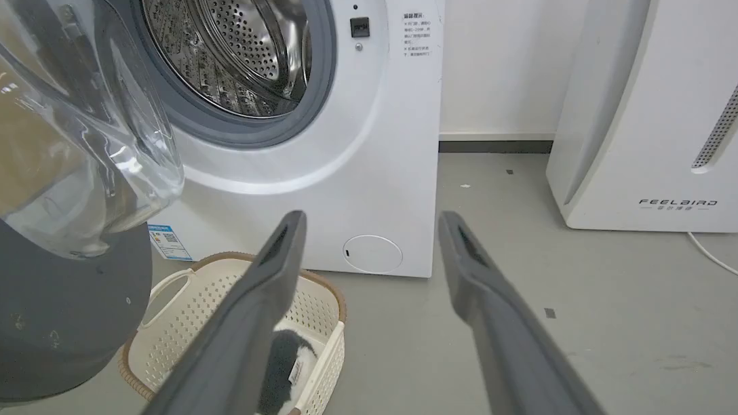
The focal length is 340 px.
The estimated depth of the spot at <576, 191> from the camera is 72.8 cm.
The segment joining the spot at <529, 140> and the spot at <722, 282> has a length of 54.6 cm.
The spot at <529, 140> sits deeper in the scene than the spot at <505, 217>, by 16.4 cm.
Comparing the spot at <704, 93> with the spot at <722, 282>, the nearer to the camera is the spot at <704, 93>.
The distance between the lens and the spot at <239, 207> is 61.4 cm.
From the lens, the spot at <638, 246> is about 71.7 cm away.
